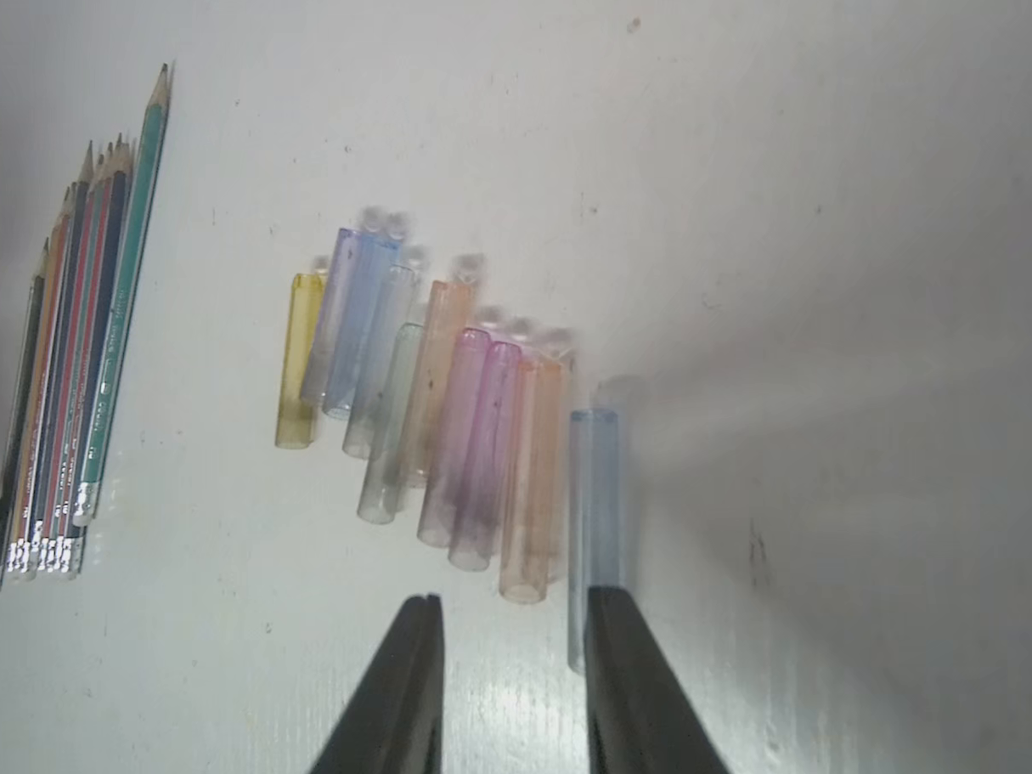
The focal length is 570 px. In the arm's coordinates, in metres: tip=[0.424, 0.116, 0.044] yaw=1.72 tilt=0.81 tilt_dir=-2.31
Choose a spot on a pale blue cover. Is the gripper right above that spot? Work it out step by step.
Pale blue cover: at (591, 502)
Where the gripper would land: (564, 580)
Error right in the picture ~ 0.006 m
Error up in the picture ~ 0.016 m
Picture right, in the arm's axes = (cos(yaw), sin(yaw)) = (cos(1.72), sin(1.72)) = (-0.149, 0.989)
Picture up, in the arm's axes = (-sin(yaw), cos(yaw)) = (-0.989, -0.149)
Move = error right * picture right + error up * picture up = 0.006 * (-0.149, 0.989) + 0.016 * (-0.989, -0.149) = (-0.017, 0.004) m
Target = tip + move = (0.424, 0.116) + (-0.017, 0.004) = (0.407, 0.120) m
Distance to move = sqrt((-0.017)**2 + 0.004**2) = 0.017 m
Lined up (within 0.02 m)? 0.017 < 0.02, so yes
